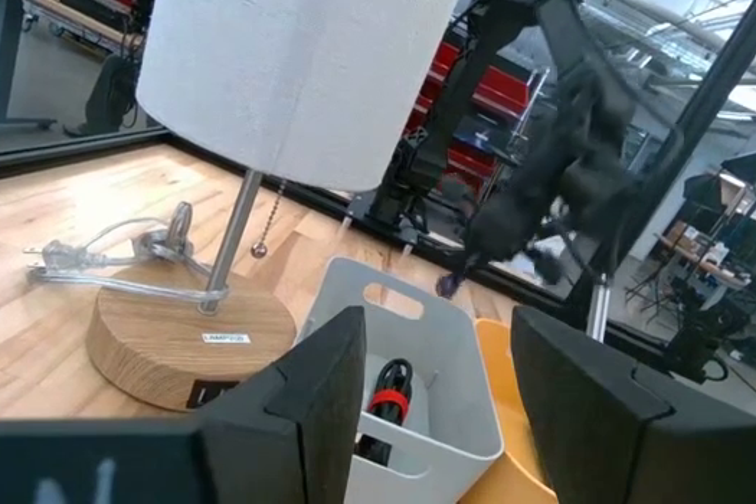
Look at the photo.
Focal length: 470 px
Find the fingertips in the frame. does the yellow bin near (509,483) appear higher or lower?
lower
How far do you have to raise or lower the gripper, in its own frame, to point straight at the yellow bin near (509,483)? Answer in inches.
down by 6.6 inches
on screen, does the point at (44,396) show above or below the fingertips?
below
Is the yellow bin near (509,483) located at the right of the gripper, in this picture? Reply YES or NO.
YES
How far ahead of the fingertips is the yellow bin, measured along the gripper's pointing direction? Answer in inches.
4.5 inches
